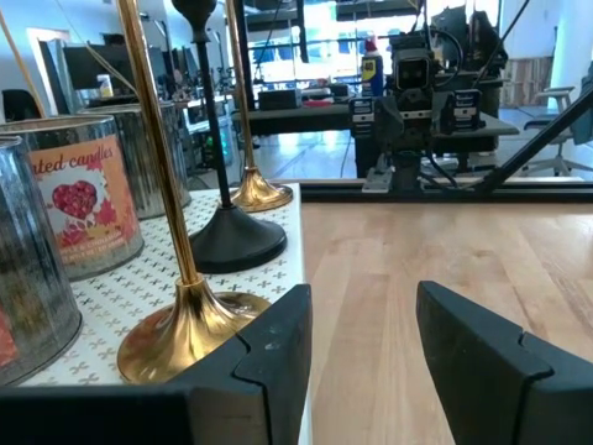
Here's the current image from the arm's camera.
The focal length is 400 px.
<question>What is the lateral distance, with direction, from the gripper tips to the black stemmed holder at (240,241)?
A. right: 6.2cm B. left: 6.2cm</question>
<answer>B</answer>
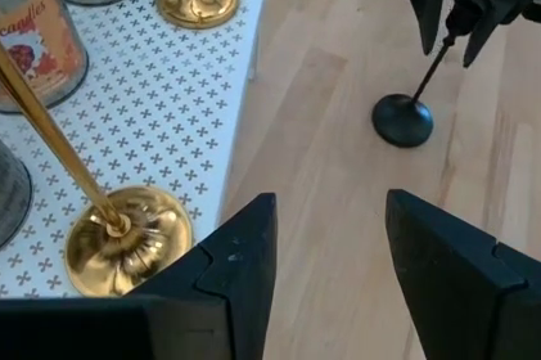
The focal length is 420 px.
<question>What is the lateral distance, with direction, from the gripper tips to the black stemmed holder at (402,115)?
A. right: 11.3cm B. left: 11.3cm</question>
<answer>A</answer>
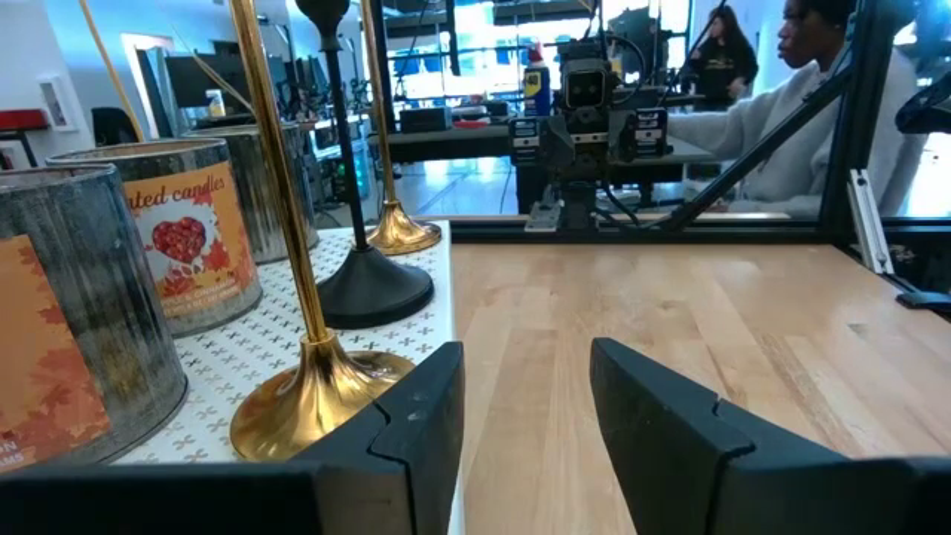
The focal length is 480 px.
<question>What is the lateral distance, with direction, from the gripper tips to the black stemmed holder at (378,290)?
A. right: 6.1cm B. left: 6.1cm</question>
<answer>B</answer>
